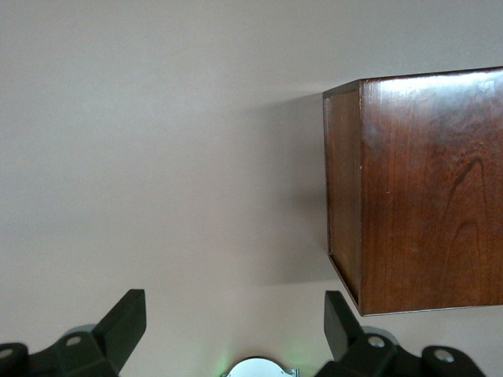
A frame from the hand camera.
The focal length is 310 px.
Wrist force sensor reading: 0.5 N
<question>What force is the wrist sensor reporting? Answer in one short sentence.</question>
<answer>The wrist sensor is reporting a force of 0.5 N.</answer>
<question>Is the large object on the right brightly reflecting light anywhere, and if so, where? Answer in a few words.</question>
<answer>Yes, along its top edge.</answer>
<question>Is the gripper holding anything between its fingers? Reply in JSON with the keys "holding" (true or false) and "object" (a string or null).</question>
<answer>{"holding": false, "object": null}</answer>
<question>In the left-right direction, how far is the box at pixel [424, 189] from the fingers (inches)?</question>
<answer>9.7 in right</answer>
<question>Forward gap along the tool axis between gripper tips and the box at pixel [424, 189] (inches)?</question>
<answer>10.3 in</answer>
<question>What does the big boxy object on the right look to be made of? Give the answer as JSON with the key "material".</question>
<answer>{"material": "wood"}</answer>
